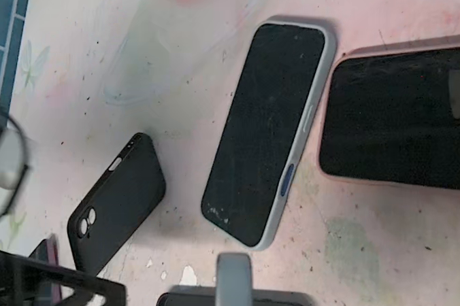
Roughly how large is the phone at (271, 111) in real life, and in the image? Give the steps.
True size ~ 15.0 cm
Edges: (230, 234), (302, 20)
Size in the image = sqrt((302 - 230)**2 + (234 - 20)**2) = 226 px
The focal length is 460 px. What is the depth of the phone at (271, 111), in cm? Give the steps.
Distance from the camera = focal length * true size / size in the image = 460 * 15.0 / 226 = 30.5 cm
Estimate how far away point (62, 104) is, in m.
0.601
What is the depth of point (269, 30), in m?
0.339
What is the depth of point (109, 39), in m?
0.541
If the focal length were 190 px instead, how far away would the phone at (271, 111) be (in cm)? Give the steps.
Distance from the camera = focal length * true size / size in the image = 190 * 15.0 / 226 = 12.6 cm
